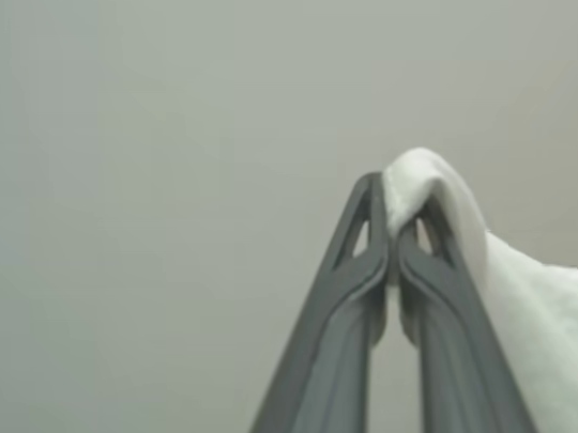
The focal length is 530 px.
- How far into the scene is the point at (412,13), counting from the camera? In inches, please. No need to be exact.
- 19 in.
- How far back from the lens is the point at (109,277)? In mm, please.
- 538 mm.
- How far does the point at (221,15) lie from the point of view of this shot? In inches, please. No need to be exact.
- 19 in.
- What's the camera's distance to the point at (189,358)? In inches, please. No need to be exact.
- 22 in.
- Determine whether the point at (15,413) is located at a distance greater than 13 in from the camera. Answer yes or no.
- Yes.
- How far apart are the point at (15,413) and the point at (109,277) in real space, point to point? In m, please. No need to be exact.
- 0.16 m.
